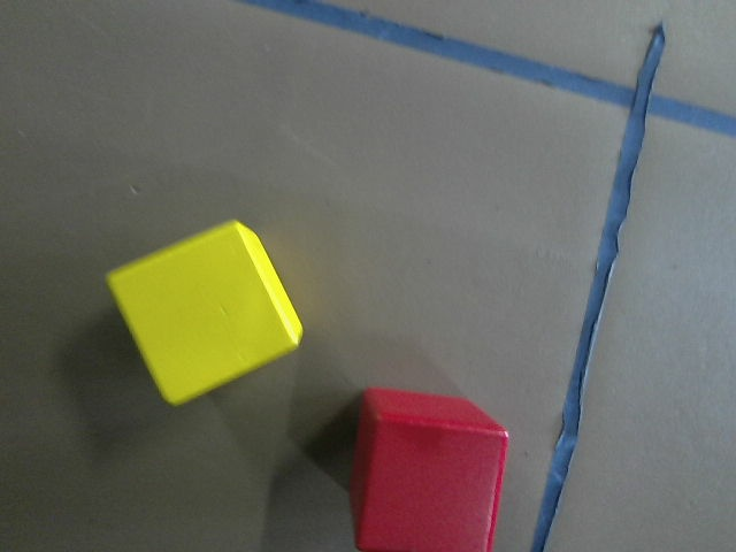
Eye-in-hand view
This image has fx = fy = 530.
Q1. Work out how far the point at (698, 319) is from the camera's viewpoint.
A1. The depth of the point at (698, 319) is 25.2 cm.

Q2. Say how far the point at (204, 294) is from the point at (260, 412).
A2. Going straight from the point at (204, 294) to the point at (260, 412) covers 7.4 cm.

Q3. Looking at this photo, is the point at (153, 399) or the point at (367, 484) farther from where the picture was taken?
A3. In this photo, of the point at (153, 399) and the point at (367, 484), the more distant one is the point at (153, 399).

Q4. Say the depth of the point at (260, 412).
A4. Seen from the camera, the point at (260, 412) lies at a depth of 23.3 cm.

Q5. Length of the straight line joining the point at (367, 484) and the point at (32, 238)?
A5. As the crow flies, the point at (367, 484) to the point at (32, 238) is 17.1 cm.

